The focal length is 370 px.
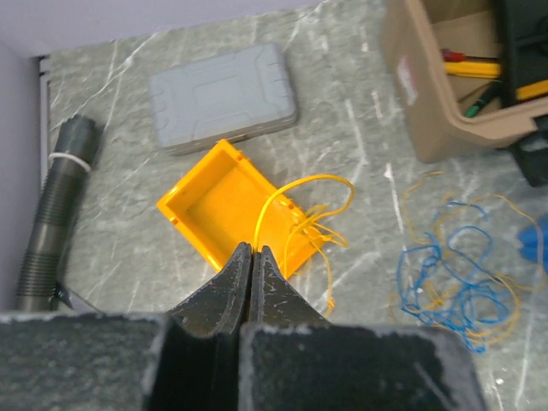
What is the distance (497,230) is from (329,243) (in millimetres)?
223

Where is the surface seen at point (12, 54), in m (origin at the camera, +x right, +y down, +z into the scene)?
(-0.422, -0.244, 0.589)

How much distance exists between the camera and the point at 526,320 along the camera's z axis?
1.522 ft

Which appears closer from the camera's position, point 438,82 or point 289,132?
point 438,82

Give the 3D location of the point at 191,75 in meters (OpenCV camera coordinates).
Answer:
(-0.116, -0.182, 0.517)

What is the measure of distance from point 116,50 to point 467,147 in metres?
0.541

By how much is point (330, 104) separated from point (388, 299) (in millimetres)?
285

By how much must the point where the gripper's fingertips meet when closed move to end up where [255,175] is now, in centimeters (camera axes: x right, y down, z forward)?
(-1.6, -5.5, 30.3)

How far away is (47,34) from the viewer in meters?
0.574

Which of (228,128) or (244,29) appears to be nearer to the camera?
(228,128)

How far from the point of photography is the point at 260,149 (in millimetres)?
539

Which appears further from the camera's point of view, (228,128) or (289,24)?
(289,24)

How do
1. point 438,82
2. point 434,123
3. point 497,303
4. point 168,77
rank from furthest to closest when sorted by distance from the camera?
point 168,77 → point 497,303 → point 434,123 → point 438,82

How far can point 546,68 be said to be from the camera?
47.7cm

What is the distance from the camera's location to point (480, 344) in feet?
1.522

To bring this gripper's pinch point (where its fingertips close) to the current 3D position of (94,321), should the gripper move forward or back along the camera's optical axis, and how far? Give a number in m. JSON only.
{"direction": "back", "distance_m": 0.115}

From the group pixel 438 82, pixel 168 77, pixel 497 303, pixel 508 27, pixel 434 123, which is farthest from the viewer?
pixel 168 77

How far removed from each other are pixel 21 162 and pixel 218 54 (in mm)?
352

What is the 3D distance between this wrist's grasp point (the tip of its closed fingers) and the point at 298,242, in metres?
0.341

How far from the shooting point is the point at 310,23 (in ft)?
1.862

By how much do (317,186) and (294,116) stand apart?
10.1 cm

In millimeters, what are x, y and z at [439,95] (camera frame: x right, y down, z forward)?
(157, -104, 350)

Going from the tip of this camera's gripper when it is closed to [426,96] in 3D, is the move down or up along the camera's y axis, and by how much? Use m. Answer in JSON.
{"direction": "up", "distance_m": 0.141}

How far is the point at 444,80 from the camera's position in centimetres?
35.1

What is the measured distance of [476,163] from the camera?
0.505 m

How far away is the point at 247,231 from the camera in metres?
0.516

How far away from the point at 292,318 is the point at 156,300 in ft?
1.575
